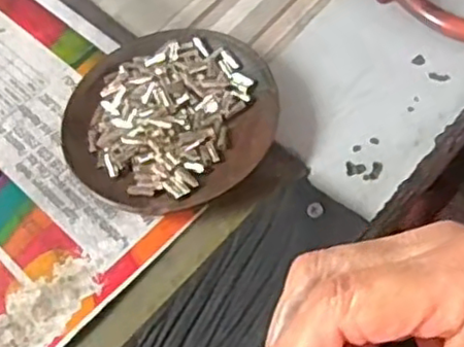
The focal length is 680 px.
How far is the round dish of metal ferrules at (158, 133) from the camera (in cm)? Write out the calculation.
Edge pixels: (62, 122), (278, 122)
True span ≈ 11.9 cm
Span in pixels = 278 − 62 = 216 px
Distance = focal length × true span ÷ span in pixels = 680 × 11.9 ÷ 216 = 37.5 cm
